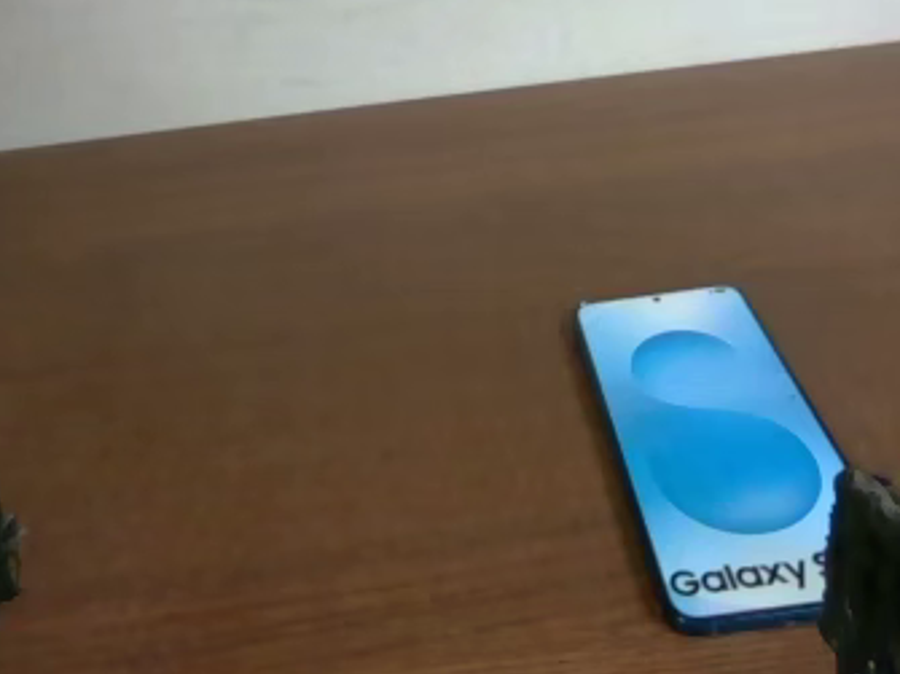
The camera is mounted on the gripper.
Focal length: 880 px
**Question:** Would you say the phone located at <732, 457> is wider than 4 centimeters? (Y/N)
**Answer:** Y

**Question:** Depth of the phone located at <732, 457> from the viewer?
**Answer:** 31.1 centimeters

